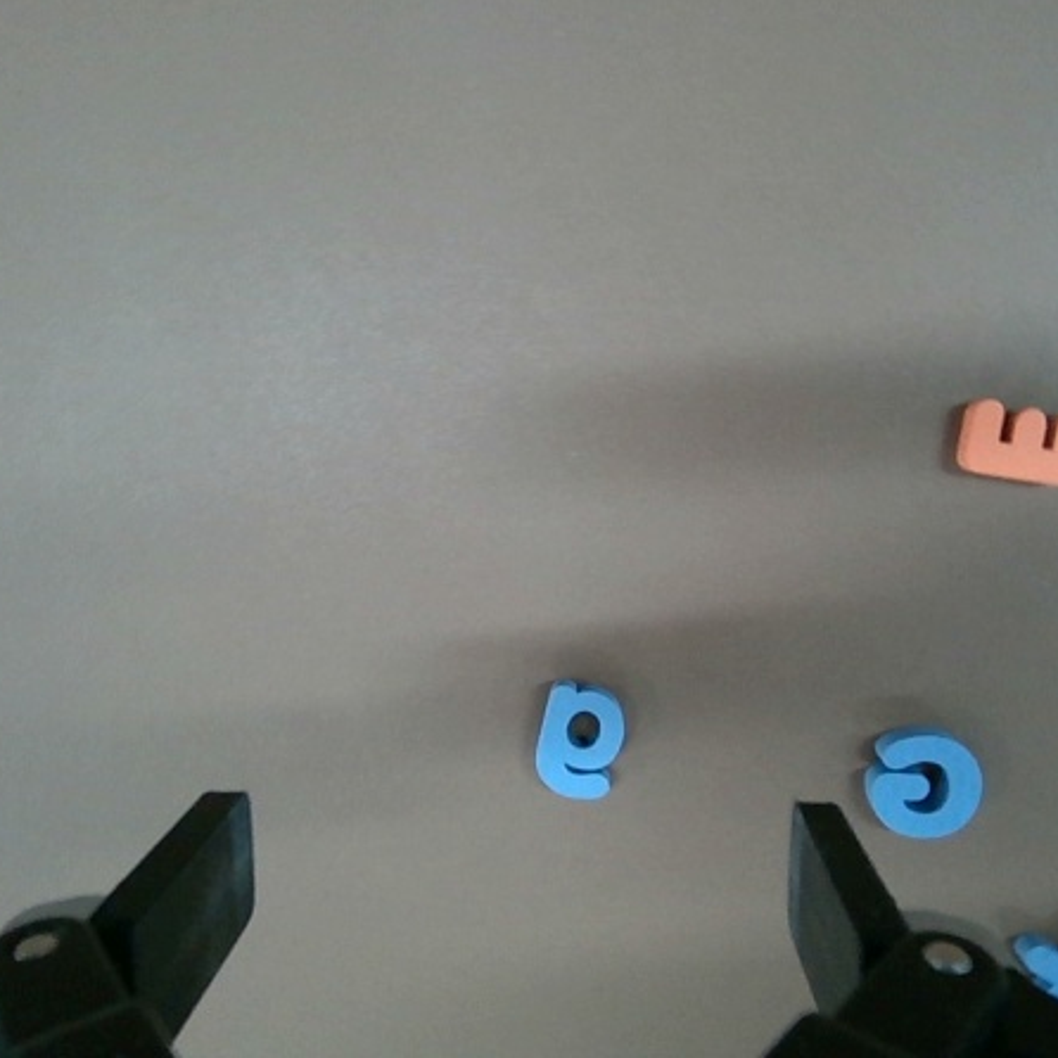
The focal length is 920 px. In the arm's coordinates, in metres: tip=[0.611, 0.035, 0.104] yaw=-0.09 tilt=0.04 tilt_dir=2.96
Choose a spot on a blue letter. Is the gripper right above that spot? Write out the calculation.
Blue letter: pixel (575, 762)
Spot straight below the gripper: (557, 683)
Error right in the image ~ 0.004 m
Error up in the image ~ -0.024 m
Image right, in the arm's axes = (cos(yaw), sin(yaw)) = (cos(-0.09), sin(-0.09)) = (0.996, -0.090)
Image up, in the arm's axes = (-sin(yaw), cos(yaw)) = (0.090, 0.996)
Move = error right * image right + error up * image up = 0.004 * (0.996, -0.090) + (-0.024) * (0.090, 0.996) = (0.002, -0.024) m
Goal = tip + move = (0.611, 0.035) + (0.002, -0.024) = (0.613, 0.011) m
Distance to move = sqrt(0.002**2 + (-0.024)**2) = 0.024 m
Lined up (within 0.02 m)? 0.024 >= 0.02, so no
